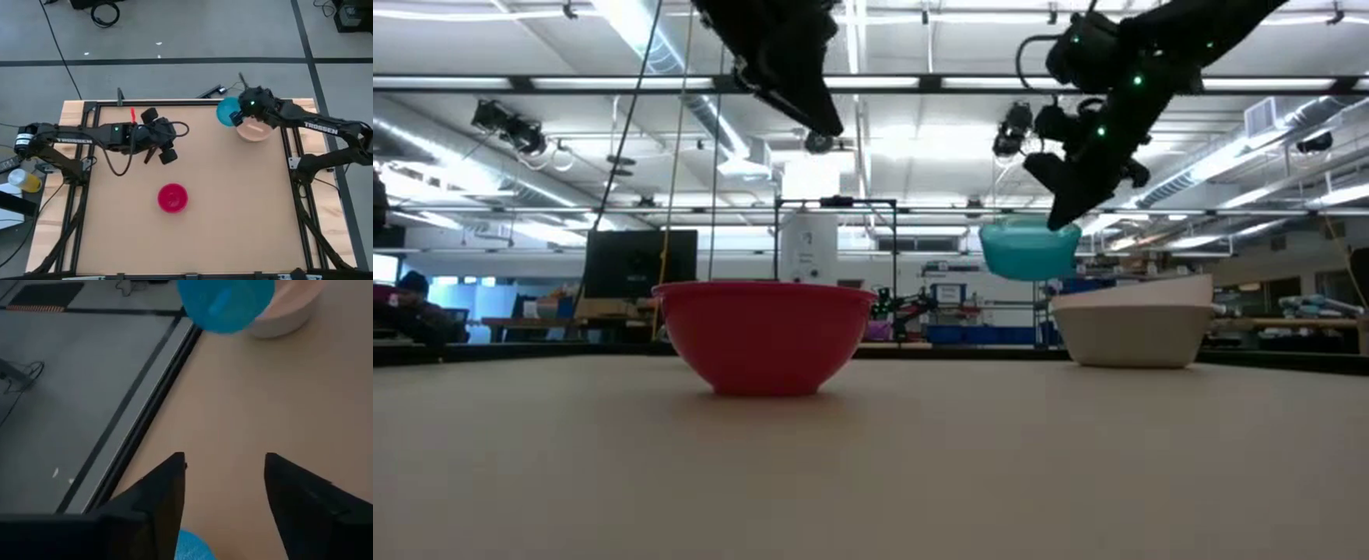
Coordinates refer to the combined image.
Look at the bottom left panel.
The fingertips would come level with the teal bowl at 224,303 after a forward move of 22 centimetres.
